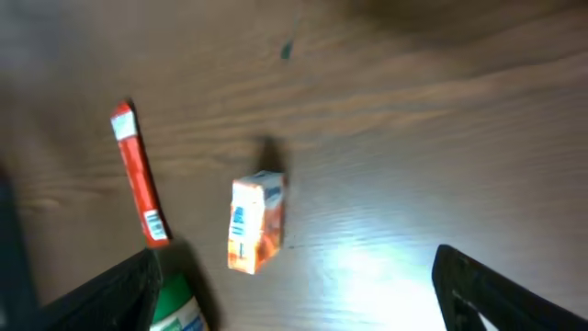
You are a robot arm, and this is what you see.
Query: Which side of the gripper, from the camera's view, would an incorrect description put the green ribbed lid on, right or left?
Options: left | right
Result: right
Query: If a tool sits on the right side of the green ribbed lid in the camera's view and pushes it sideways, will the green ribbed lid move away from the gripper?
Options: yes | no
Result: yes
